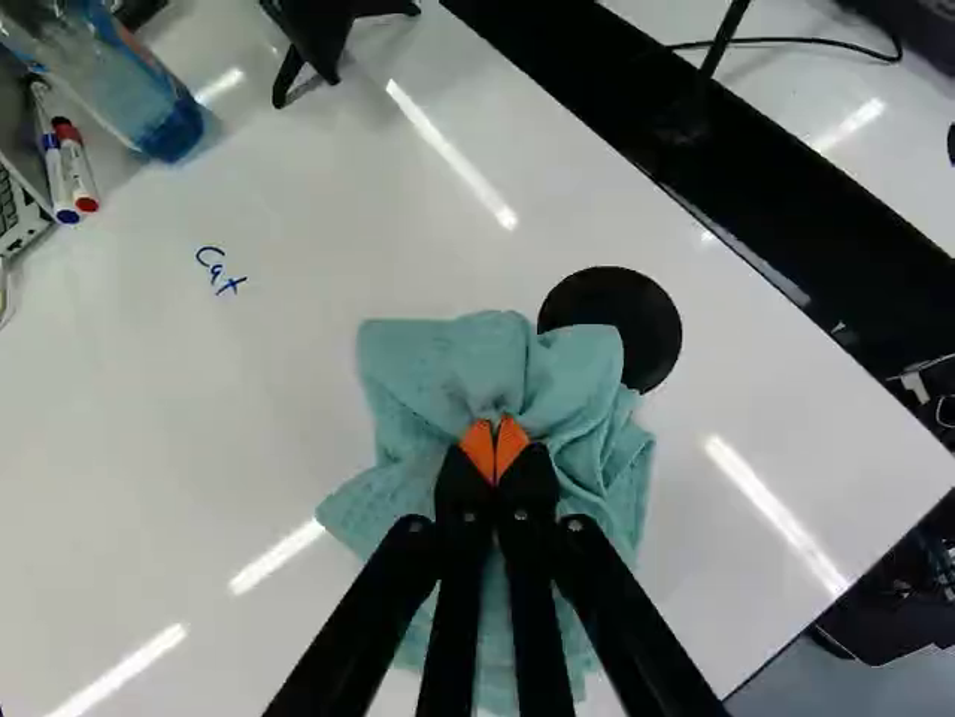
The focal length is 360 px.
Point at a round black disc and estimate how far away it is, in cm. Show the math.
Position in the image: (634, 320)
Endpoints: (559, 284), (678, 357)
Size in pixels = √((678 - 559)² + (357 - 284)²) = 140 px
True size ≈ 8.7 cm
Distance = focal length × true size / size in pixels = 360 × 8.7 / 140 = 22.4 cm
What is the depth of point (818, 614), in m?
0.173
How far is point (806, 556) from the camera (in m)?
0.178
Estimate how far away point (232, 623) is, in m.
0.212
